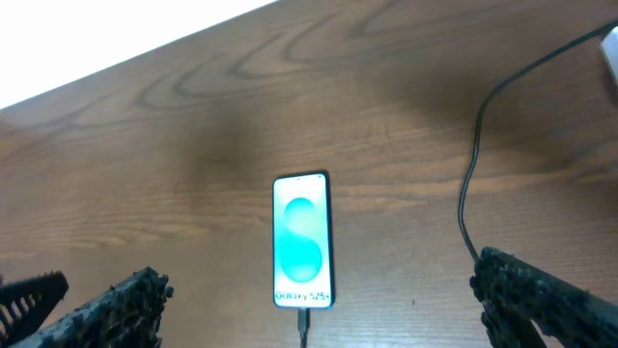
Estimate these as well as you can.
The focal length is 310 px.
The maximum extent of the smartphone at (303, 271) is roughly 16 cm.
